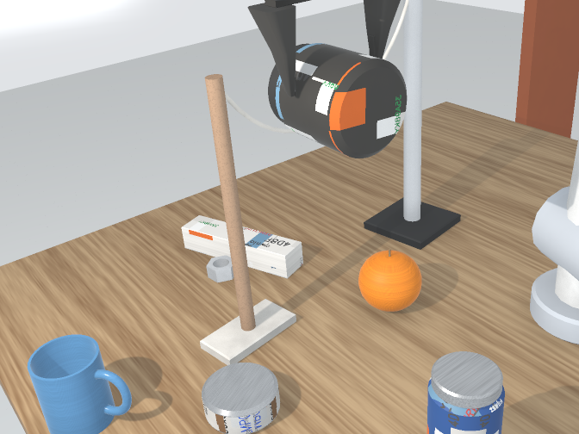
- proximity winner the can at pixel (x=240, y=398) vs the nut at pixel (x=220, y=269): The can
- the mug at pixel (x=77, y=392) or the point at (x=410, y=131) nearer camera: The mug at pixel (x=77, y=392)
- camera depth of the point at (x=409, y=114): 997 millimeters
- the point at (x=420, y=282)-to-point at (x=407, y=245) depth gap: 165 millimeters
